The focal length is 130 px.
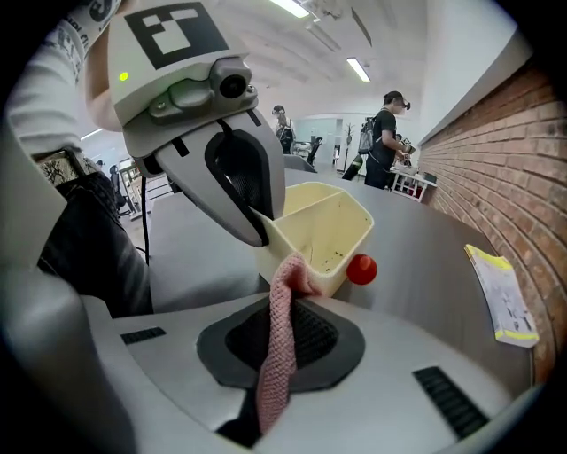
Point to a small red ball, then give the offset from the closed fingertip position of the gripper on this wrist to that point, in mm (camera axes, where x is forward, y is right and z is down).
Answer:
[360, 269], offset (20, 85, -6)

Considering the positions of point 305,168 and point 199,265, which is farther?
point 305,168

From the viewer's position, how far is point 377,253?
21.2cm

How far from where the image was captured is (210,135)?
0.073 meters

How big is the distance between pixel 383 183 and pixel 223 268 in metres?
1.674

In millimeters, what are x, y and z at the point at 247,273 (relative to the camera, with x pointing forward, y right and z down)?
(181, -54, 70)

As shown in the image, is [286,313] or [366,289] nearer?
[286,313]

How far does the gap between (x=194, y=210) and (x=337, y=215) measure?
0.391 metres

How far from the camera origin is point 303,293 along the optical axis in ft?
0.323

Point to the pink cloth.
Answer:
[280, 354]

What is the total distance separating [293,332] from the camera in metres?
0.077

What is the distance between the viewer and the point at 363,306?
136mm

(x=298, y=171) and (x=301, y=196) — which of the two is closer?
(x=301, y=196)

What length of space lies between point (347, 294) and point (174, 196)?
27.26 inches

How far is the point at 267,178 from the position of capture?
0.338 ft

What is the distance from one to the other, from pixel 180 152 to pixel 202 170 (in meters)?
0.020

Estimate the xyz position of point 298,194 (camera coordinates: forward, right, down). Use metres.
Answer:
(0.187, 0.018, -0.043)

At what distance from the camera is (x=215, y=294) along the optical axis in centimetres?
14.9

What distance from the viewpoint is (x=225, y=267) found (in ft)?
0.619

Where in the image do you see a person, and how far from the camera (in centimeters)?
(388,136), 94.2 centimeters
